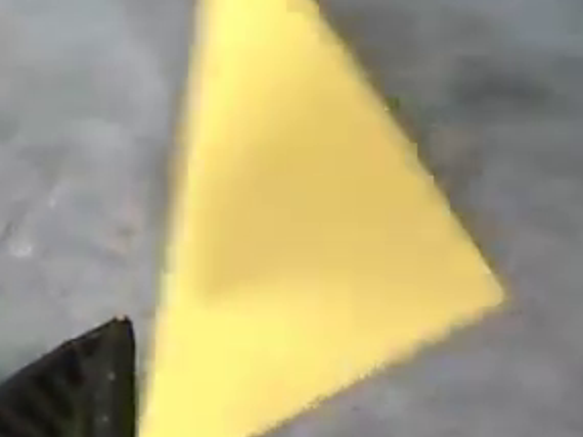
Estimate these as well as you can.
<question>Camera-to-yellow triangle at (289, 211) range?</question>
<answer>Roughly 13.7 cm</answer>
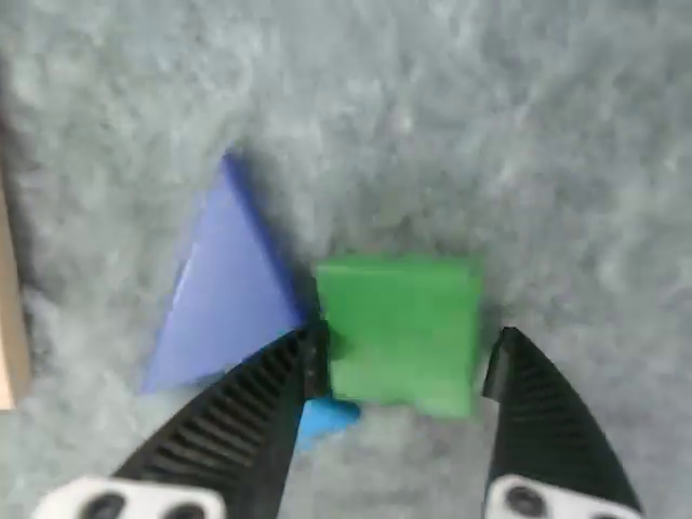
<question>Camera-to-green square at (400, 325) range?</question>
<answer>Roughly 11.3 cm</answer>
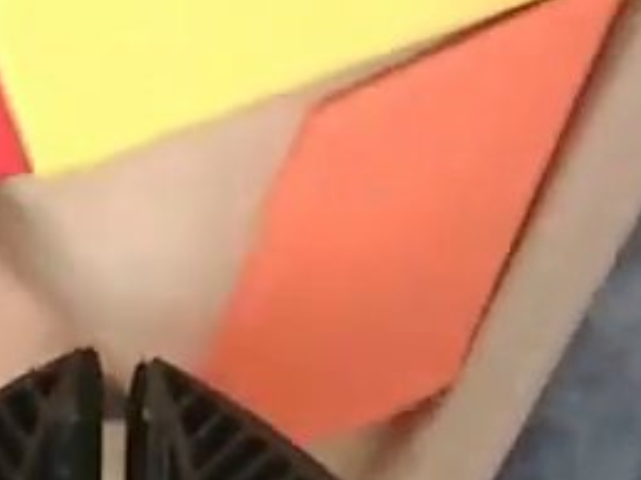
<question>Camera-to-point at (216, 179) range?</question>
<answer>Roughly 12.2 cm</answer>
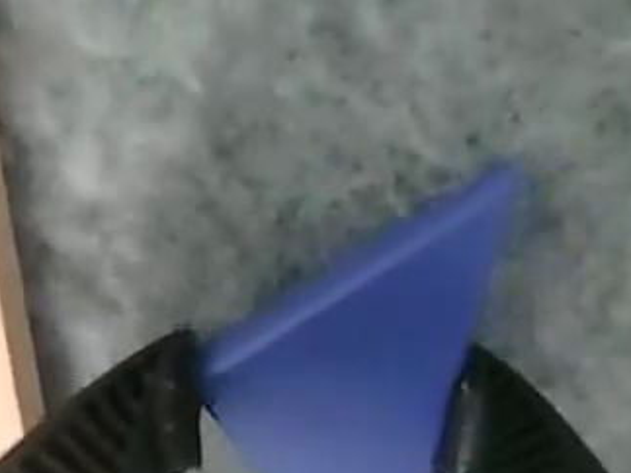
<question>Camera-to-point at (14, 313) range?</question>
<answer>Roughly 10.9 cm</answer>
